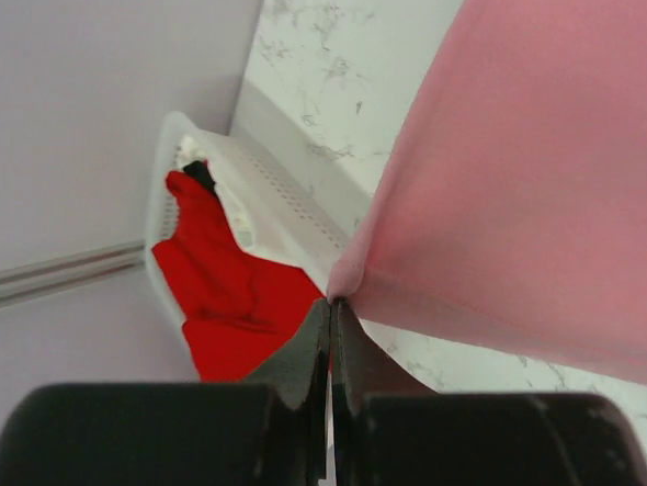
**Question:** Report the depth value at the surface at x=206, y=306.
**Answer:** 499 mm.

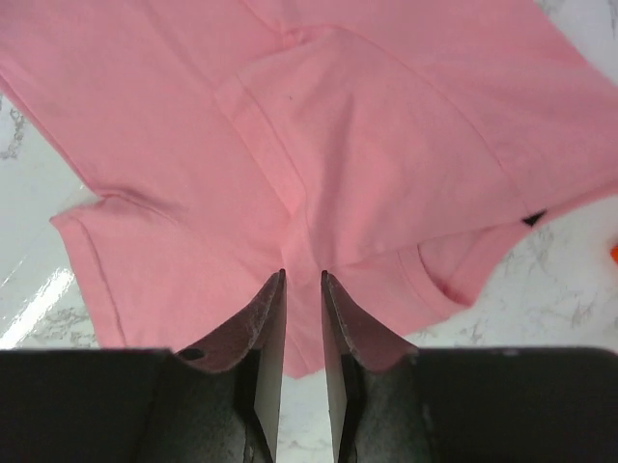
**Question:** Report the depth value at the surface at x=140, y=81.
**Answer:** 276 mm.

